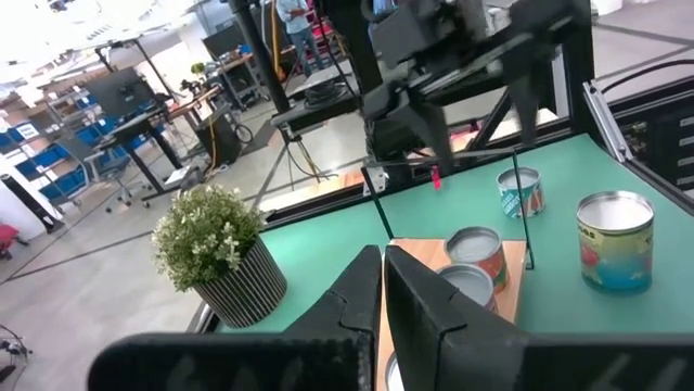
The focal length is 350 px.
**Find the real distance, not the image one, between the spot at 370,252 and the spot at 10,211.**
6.315 metres

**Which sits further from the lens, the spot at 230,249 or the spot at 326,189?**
The spot at 326,189

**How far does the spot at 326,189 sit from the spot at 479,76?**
0.519 metres

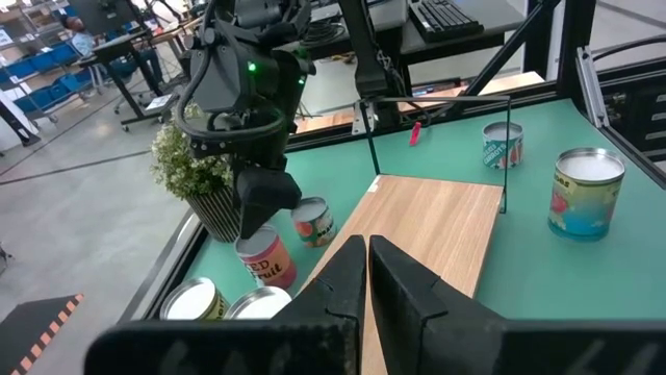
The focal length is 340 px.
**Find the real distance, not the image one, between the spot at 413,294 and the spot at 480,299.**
0.381 metres

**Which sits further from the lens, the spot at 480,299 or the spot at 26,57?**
The spot at 26,57

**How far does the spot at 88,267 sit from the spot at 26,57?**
4.193 metres

